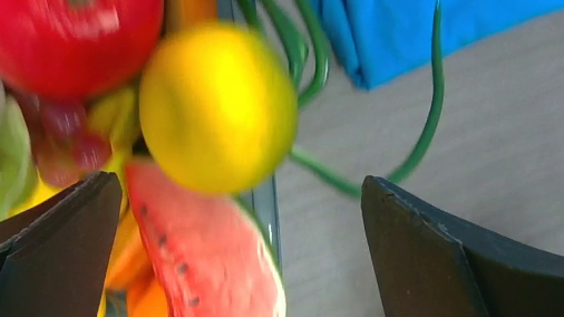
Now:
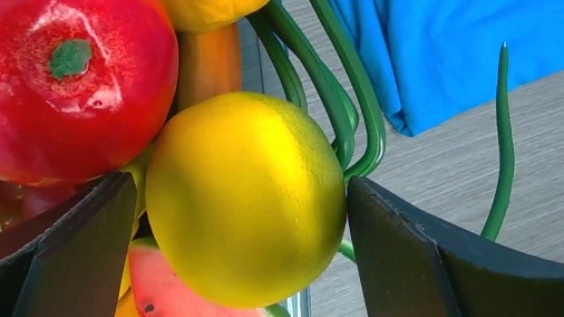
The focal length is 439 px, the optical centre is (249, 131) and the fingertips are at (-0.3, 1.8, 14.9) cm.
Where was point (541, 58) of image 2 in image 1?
[479, 22]
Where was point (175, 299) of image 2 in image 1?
[165, 201]
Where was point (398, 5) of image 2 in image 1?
out of view
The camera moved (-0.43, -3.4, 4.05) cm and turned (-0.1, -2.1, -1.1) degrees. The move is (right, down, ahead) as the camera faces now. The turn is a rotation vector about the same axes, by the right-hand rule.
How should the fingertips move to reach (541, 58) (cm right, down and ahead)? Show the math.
Same point in image 1: (479, 22)
Lens distortion: small
Without the rotation = (479, 22) rotated by (0.1, 2.1, 1.1) degrees = (502, 24)
Parallax in x = 502 − 541 = -39 px
Pixels from centre = 502 − 249 = 253 px
Depth = (focal length × move right − pixels from centre × move ahead) / parallax = (439 × (-0.43) − 253 × 4.05) / (-39) = (-188.77 − 1024.65) / (-39) = -1213.42 / (-39) = 31.1 cm
Right of the camera ≈ 21.0 cm
Down from the camera ≈ -5.2 cm
From the fingertips = (right, down, depth) − fingertips = (21.0, -5.2, 31.1) − (-0.3, 1.8, 14.9) = (21.3, -7.0, 16.2) cm
Would the fingertips close on that exact spot? no
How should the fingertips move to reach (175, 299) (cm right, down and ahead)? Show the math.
Same point in image 1: (165, 201)
Lens distortion: small
Without the rotation = (165, 201) rotated by (0.1, 2.1, 1.1) degrees = (180, 198)
Parallax in y = 198 − 299 = -101 px
Pixels from centre = 198 − 131 = 67 px
Depth = (focal length × move down − pixels from centre × move ahead) / parallax = (439 × (-3.4) − 67 × 4.05) / (-101) = (-1492.6 − 271.35) / (-101) = -1763.95 / (-101) = 17.5 cm
Right of the camera = (x − centre x) × depth / focal length = (175 − 249) × 17.5 / 439 = -2.9 cm
Down from the camera = (y − centre y) × depth / focal length = (299 − 131) × 17.5 / 439 = 6.7 cm
From the fingertips = (right, down, depth) − fingertips = (-2.9, 6.7, 17.5) − (-0.3, 1.8, 14.9) = (-2.6, 4.9, 2.6) cm
Would the fingertips close on that exact spot? no
